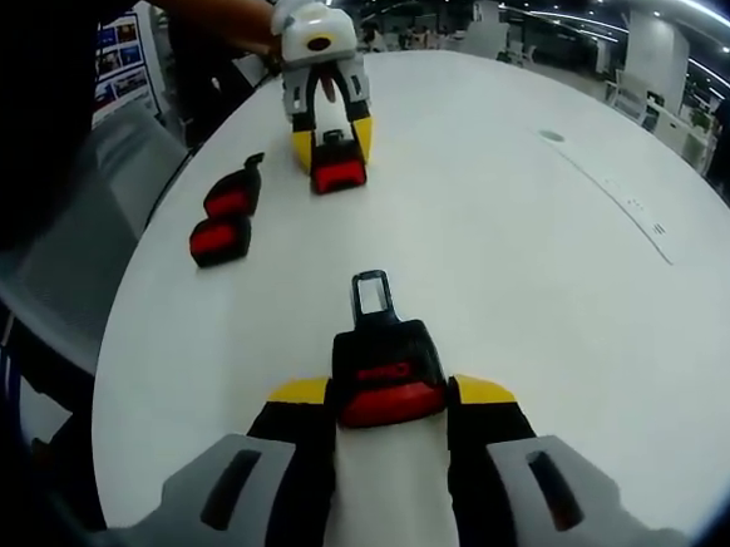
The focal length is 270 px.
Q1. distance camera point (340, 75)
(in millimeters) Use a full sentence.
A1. The depth of point (340, 75) is 230 mm.

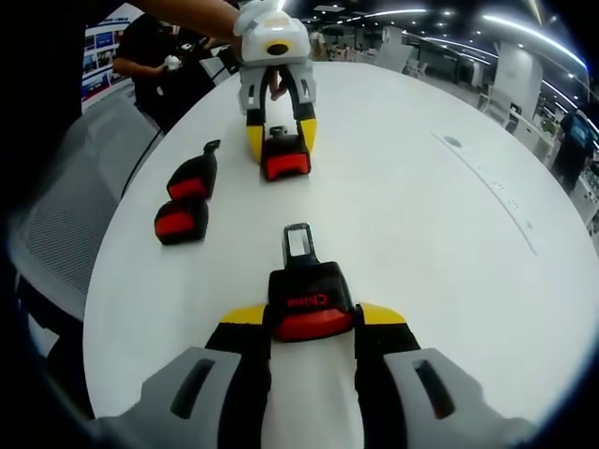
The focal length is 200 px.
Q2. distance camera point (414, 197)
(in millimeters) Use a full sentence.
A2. The depth of point (414, 197) is 189 mm.

